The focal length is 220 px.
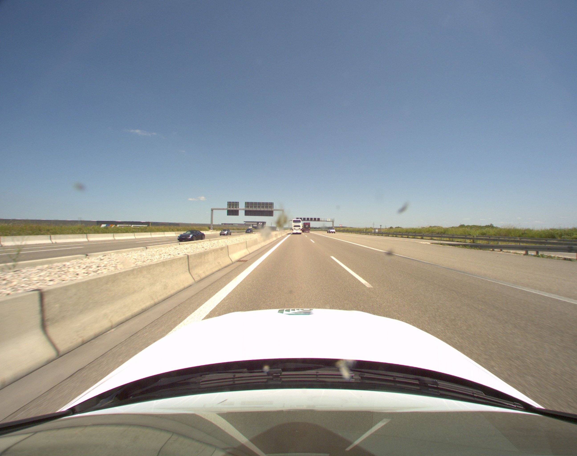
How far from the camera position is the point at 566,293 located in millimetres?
4941

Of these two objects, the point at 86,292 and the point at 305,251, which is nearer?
the point at 86,292

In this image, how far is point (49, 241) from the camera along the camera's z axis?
20709mm

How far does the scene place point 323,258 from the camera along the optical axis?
1132 centimetres

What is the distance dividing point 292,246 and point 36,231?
87.5 ft

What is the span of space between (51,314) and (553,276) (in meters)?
11.8

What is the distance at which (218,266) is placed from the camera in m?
8.14

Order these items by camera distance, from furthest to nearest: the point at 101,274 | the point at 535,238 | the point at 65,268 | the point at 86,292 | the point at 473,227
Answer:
the point at 473,227
the point at 535,238
the point at 65,268
the point at 101,274
the point at 86,292

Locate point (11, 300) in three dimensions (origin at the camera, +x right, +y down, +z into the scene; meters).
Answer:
(-3.03, 0.79, 2.33)

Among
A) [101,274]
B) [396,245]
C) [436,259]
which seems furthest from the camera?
[396,245]

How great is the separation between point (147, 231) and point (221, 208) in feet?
92.1

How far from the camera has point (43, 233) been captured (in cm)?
2268

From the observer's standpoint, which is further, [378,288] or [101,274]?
[378,288]

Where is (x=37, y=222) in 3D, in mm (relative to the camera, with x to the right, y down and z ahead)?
(-27432, -501, 23216)

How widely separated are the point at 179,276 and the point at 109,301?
2054 millimetres

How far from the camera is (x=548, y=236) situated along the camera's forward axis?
20.8 metres

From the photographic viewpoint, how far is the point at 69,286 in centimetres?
295

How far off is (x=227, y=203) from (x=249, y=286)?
6375 centimetres

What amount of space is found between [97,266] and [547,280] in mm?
11465

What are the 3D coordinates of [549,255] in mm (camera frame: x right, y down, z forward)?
(13404, 1510, 11274)

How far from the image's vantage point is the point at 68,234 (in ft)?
82.2

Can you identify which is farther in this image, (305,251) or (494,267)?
(305,251)

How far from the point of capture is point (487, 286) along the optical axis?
5.63 metres
